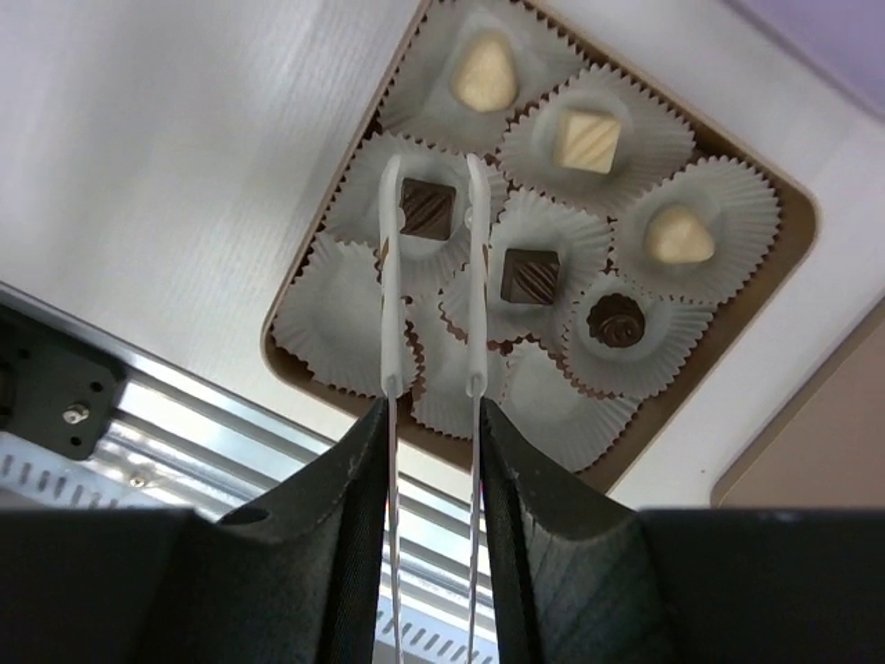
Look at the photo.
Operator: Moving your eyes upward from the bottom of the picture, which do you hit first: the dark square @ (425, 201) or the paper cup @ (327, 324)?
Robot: the paper cup
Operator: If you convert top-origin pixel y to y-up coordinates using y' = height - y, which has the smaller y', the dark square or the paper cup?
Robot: the paper cup
